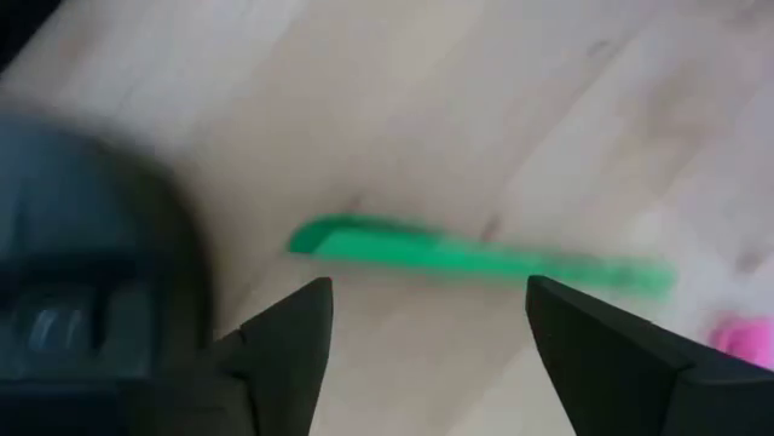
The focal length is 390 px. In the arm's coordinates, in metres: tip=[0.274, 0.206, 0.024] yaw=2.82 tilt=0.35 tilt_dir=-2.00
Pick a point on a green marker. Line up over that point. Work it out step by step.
Green marker: pixel (477, 257)
Going straight down, the gripper lands at: (415, 275)
Error right in the picture ≈ 0.022 m
Error up in the picture ≈ 0.006 m
Picture right, in the arm's axes = (cos(yaw), sin(yaw)) = (cos(2.82), sin(2.82)) = (-0.949, 0.316)
Picture up, in the arm's axes = (-sin(yaw), cos(yaw)) = (-0.316, -0.949)
Move = error right × picture right + error up × picture up = 0.022 × (-0.949, 0.316) + 0.006 × (-0.316, -0.949) = (-0.023, 0.001) m
Goal = tip + move = (0.274, 0.206) + (-0.023, 0.001) = (0.251, 0.207) m
Length of the move = √((-0.023)² + 0.001²) = 0.023 m
Lined up before the move (within 0.02 m)? 0.023 ≥ 0.02, so no
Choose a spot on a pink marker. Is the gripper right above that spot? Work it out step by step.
Pink marker: pixel (744, 336)
Going straight down, the gripper lands at: (415, 275)
Error right in the picture ≈ 0.117 m
Error up in the picture ≈ -0.023 m
Picture right, in the arm's axes = (cos(yaw), sin(yaw)) = (cos(2.82), sin(2.82)) = (-0.949, 0.316)
Picture up, in the arm's axes = (-sin(yaw), cos(yaw)) = (-0.316, -0.949)
Move = error right × picture right + error up × picture up = 0.117 × (-0.949, 0.316) + (-0.023) × (-0.316, -0.949) = (-0.104, 0.059) m
Goal = tip + move = (0.274, 0.206) + (-0.104, 0.059) = (0.170, 0.265) m
Length of the move = √((-0.104)² + 0.059²) = 0.120 m
Lined up (within 0.02 m)? 0.120 ≥ 0.02, so no
